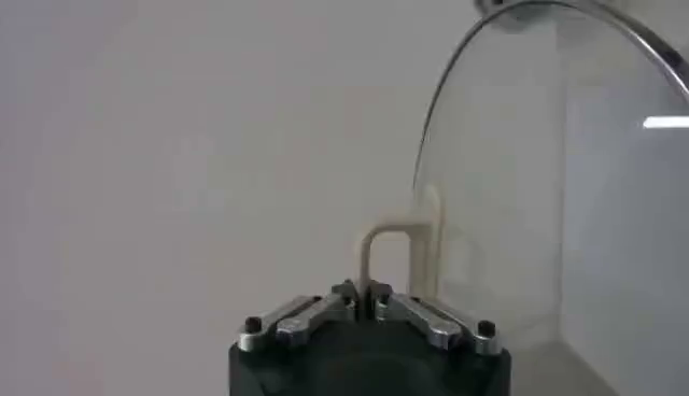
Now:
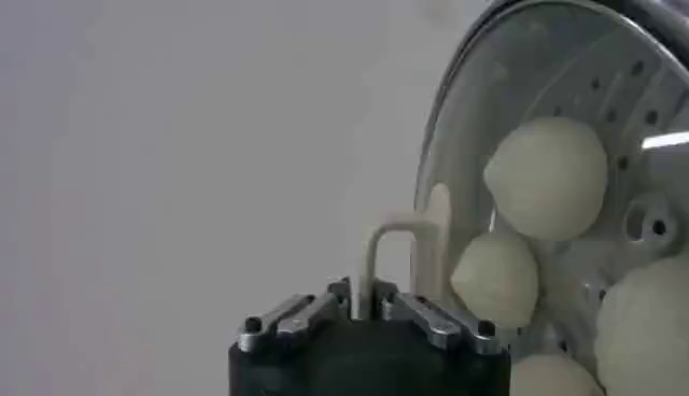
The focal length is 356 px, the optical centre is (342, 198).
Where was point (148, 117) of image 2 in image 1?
out of view
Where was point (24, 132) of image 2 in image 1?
out of view
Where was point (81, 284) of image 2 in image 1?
[128, 95]
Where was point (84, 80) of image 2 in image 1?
out of view
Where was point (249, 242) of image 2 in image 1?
[280, 28]
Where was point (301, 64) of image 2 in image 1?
out of view
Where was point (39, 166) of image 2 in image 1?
out of view
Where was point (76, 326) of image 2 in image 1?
[134, 138]
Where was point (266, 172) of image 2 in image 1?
out of view
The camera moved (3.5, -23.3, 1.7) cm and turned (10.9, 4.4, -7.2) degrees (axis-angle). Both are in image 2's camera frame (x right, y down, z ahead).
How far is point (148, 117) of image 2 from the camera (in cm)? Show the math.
Match in image 1: out of view, so can't triangulate
Depth by eye ≈ 51.7 cm
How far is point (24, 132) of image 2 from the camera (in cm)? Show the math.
Match in image 1: out of view, so can't triangulate
Depth by eye ≈ 50.6 cm
